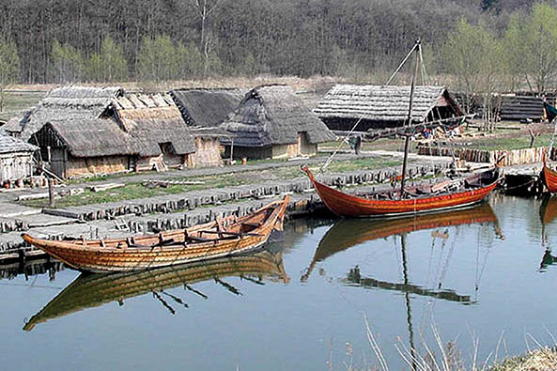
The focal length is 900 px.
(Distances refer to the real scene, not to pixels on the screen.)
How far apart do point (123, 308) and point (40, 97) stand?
39623 mm

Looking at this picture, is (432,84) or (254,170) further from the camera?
(432,84)

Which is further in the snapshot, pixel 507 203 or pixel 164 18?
pixel 164 18

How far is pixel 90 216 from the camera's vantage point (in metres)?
26.7

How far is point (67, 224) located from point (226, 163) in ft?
47.0

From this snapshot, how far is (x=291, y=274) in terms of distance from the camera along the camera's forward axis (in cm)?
2425

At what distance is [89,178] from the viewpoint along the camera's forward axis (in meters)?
34.0

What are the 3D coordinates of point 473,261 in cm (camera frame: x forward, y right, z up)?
(2560, 557, -217)

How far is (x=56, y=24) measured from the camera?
73380 mm

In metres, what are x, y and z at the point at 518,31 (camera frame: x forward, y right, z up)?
(68.10, 18.17, 11.69)

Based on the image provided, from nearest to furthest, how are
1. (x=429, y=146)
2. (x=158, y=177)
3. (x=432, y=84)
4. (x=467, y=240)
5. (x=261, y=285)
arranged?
(x=261, y=285)
(x=467, y=240)
(x=158, y=177)
(x=429, y=146)
(x=432, y=84)

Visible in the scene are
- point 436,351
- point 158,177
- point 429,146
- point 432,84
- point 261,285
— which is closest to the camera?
point 436,351

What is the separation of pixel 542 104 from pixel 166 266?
1651 inches

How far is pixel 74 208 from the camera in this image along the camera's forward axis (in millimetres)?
27895

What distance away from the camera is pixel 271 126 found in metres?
40.5

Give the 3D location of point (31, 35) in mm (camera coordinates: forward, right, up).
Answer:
(71644, -19633, 11945)

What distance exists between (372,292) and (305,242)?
19.8 feet

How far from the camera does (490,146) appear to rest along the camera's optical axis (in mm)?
46788

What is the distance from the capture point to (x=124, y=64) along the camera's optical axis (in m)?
60.9

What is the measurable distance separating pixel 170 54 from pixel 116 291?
4140cm

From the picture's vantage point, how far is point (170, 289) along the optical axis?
22.4 meters

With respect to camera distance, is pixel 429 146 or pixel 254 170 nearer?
pixel 254 170

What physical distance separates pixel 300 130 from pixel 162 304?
71.2ft
